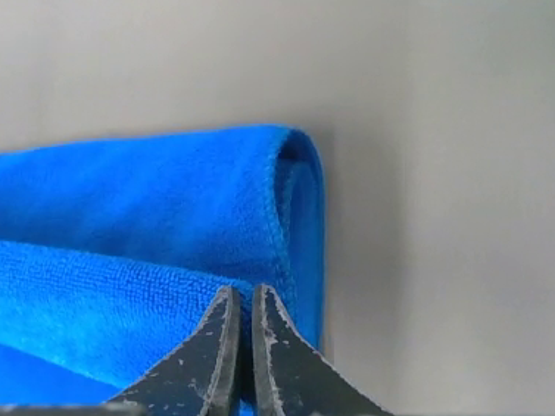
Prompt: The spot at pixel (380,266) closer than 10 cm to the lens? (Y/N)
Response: N

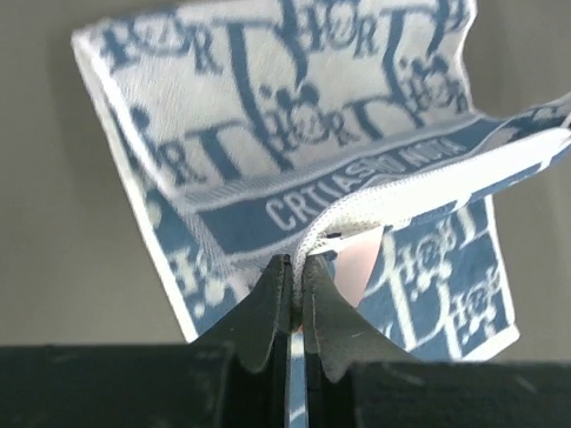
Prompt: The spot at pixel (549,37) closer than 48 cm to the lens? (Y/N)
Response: Y

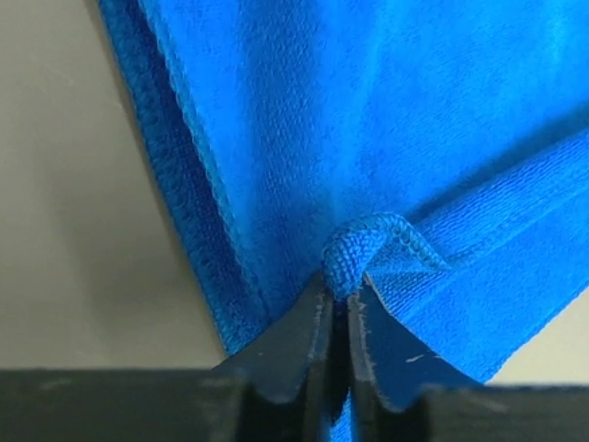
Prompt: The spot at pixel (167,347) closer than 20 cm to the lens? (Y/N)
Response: Y

